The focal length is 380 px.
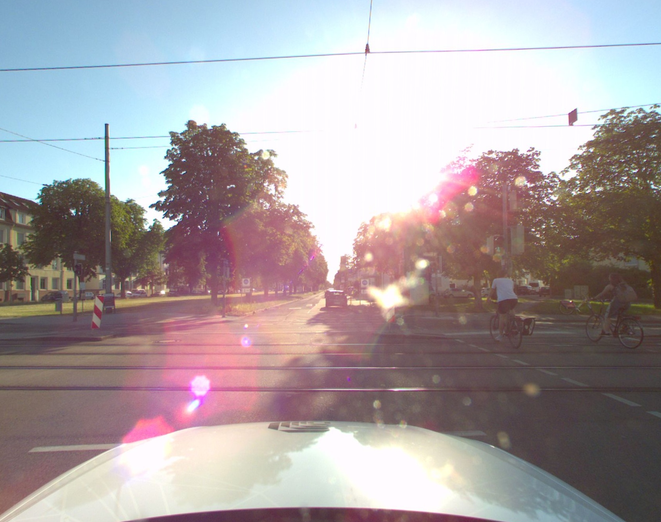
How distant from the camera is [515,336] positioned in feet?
30.6

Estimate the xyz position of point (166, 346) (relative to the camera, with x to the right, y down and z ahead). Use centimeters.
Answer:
(-430, 219, 940)

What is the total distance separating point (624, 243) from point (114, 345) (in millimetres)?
25659

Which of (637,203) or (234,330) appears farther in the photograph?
(637,203)

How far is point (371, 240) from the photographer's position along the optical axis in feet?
119

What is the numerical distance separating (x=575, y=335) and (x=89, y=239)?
50070 mm

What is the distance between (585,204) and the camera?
25.0 meters

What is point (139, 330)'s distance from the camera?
13.6 m

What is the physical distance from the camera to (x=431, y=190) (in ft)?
81.6

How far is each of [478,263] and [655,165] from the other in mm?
10406

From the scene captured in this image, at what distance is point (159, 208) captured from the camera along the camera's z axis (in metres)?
25.3

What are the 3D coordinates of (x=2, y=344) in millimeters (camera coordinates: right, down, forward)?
(-9206, 2295, 9705)

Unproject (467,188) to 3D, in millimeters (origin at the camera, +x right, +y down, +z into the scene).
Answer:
(7360, -3929, 22008)

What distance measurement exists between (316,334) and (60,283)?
6685 cm

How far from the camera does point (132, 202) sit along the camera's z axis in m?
58.6

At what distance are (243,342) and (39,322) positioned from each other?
14.3 m

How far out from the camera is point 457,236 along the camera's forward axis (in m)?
21.6

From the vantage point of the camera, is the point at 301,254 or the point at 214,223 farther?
the point at 301,254

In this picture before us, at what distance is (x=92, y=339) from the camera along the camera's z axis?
413 inches

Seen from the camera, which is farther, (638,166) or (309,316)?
(638,166)

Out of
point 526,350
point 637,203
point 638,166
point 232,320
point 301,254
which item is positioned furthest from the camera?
point 301,254

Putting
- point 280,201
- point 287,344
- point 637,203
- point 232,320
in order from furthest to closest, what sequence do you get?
point 280,201 > point 637,203 > point 232,320 > point 287,344

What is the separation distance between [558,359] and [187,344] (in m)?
8.55
